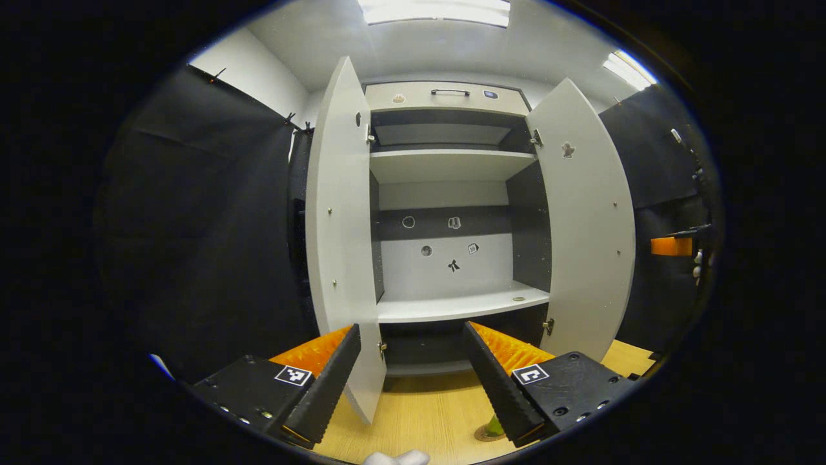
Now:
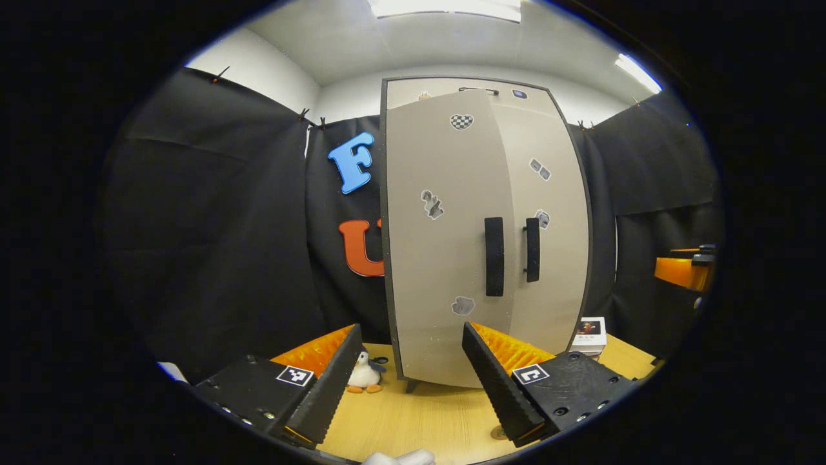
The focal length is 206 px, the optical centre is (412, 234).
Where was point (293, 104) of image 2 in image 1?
[281, 108]
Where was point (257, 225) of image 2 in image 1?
[240, 221]
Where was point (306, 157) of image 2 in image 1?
[290, 159]
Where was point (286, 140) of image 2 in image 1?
[272, 142]
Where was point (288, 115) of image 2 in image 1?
[275, 119]
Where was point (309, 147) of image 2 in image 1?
[293, 150]
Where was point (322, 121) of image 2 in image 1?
[307, 126]
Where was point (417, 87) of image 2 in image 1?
[393, 90]
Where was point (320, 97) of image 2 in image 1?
[307, 103]
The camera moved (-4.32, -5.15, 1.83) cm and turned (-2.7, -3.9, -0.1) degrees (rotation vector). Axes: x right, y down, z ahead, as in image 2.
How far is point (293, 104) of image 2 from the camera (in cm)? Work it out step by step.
Match in image 1: (281, 108)
Lens distortion: too large to triangulate
Depth ~ 114.5 cm
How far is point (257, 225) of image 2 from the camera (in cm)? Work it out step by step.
Match in image 1: (240, 221)
Lens distortion: too large to triangulate
Depth ~ 65.7 cm
